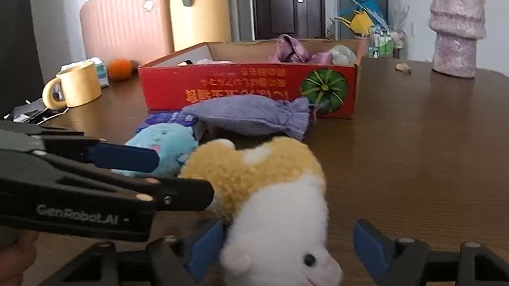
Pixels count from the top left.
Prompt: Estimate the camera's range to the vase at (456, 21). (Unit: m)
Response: The depth is 0.531 m.

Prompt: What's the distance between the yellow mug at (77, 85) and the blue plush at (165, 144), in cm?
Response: roughly 43.0 cm

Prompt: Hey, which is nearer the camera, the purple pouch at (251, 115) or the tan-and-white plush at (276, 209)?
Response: Should be the tan-and-white plush.

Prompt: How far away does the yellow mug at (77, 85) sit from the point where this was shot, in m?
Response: It's roughly 0.509 m from the lens.

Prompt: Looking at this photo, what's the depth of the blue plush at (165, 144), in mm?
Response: Depth: 261 mm.

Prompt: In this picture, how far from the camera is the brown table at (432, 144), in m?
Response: Approximately 0.318 m.

